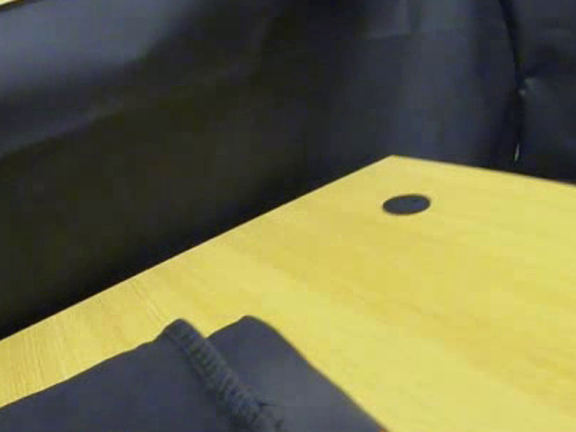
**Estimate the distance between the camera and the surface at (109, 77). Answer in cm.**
41.6cm

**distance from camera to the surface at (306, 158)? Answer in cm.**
59.7cm

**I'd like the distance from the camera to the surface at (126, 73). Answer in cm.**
42.6cm

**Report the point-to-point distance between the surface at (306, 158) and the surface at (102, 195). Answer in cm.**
27.2cm

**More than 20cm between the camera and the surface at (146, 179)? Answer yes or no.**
Yes

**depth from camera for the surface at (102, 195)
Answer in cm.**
43.8cm

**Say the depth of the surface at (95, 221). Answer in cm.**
43.7cm

